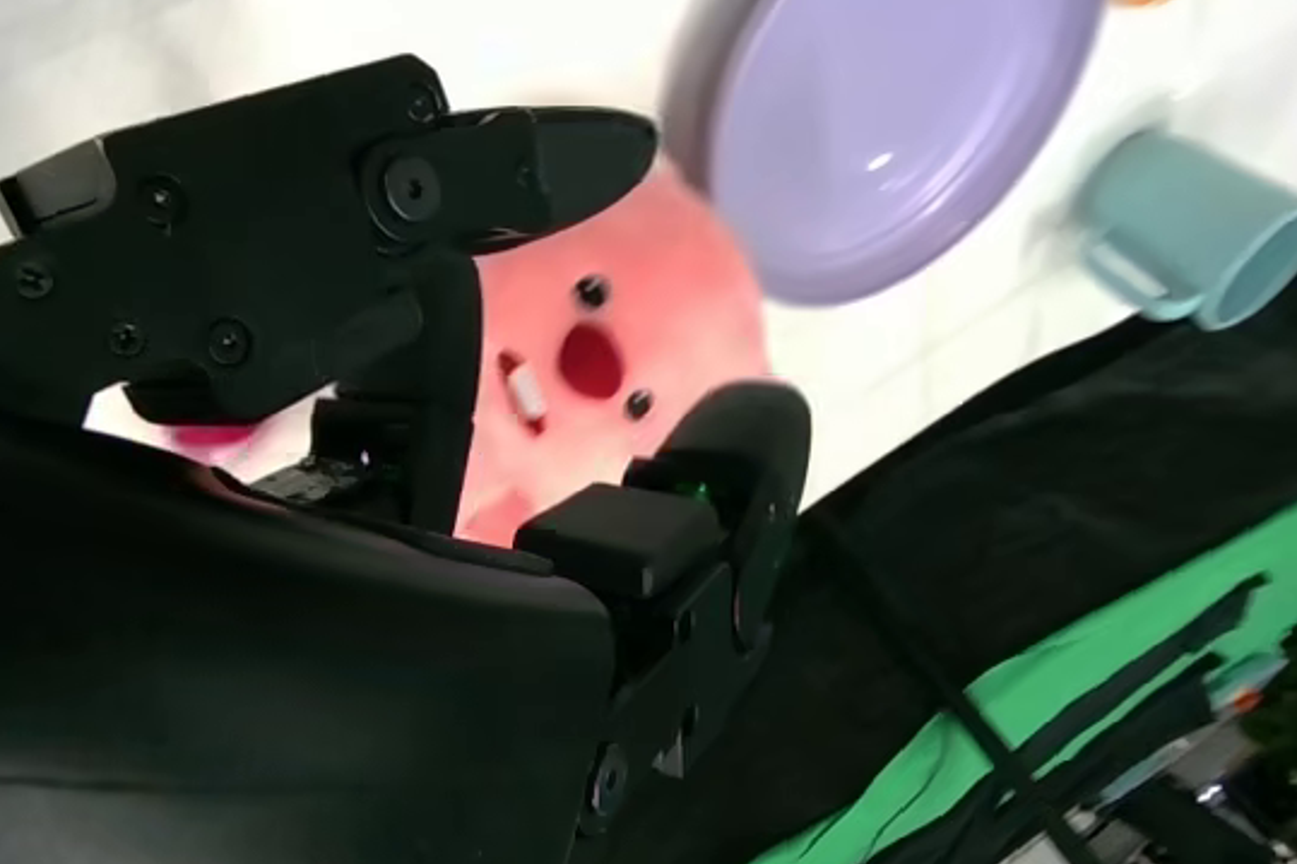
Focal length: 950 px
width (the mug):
0.118m
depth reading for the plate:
0.387m
